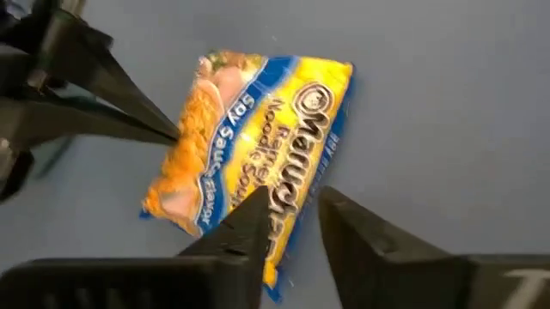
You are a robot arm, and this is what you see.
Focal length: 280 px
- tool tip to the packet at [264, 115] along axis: 5.9 cm
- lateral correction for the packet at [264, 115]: left
